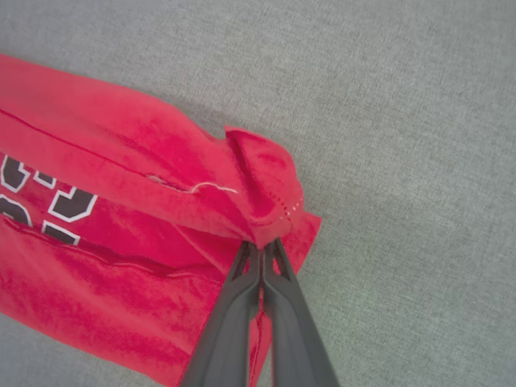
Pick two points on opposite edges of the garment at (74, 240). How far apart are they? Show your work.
Actual span ≈ 16.6 cm
Opposite edges: (42, 331), (129, 89)
Span in pixels = √((129 − 42)² + (331 − 89)²) = 257 px
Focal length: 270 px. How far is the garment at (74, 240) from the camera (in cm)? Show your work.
Depth = focal length × actual span / span in pixels = 270 × 16.6 / 257 = 17.4 cm
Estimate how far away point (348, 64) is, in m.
0.180
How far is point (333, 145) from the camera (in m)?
0.171
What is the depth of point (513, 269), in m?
0.159
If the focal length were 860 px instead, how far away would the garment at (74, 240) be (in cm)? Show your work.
Depth = focal length × actual span / span in pixels = 860 × 16.6 / 257 = 55.5 cm
